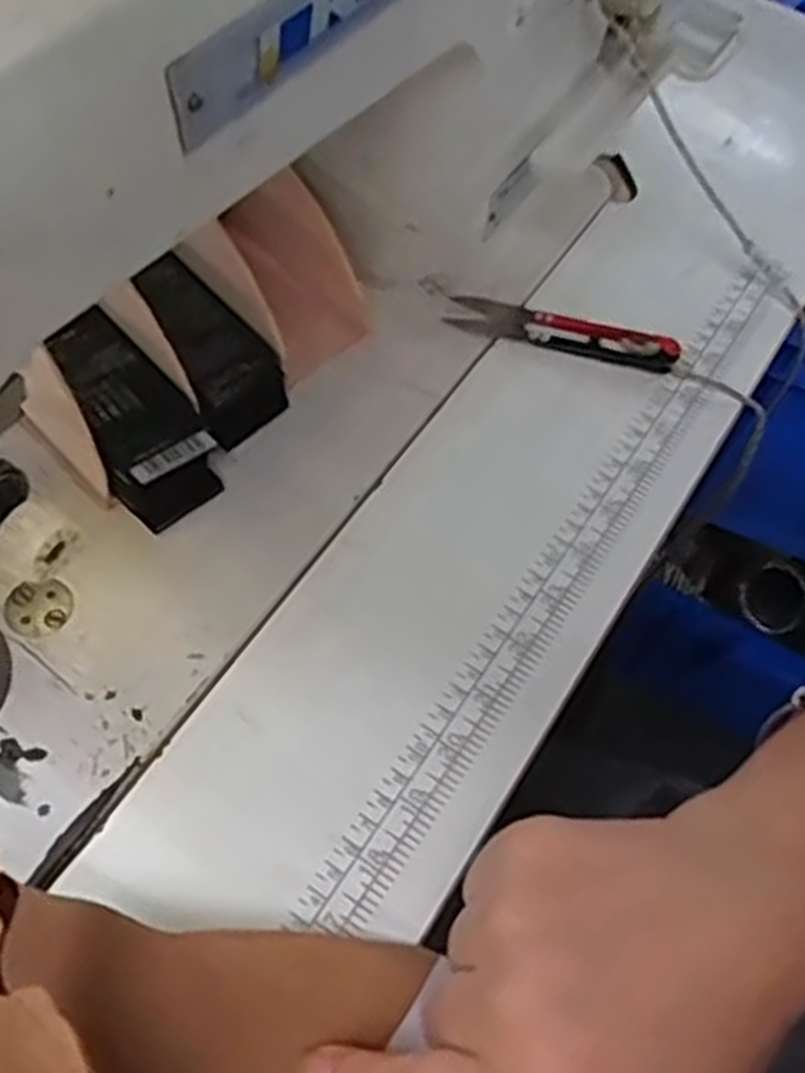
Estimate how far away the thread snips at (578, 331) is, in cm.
46.6
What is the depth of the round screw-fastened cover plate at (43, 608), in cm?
37.6
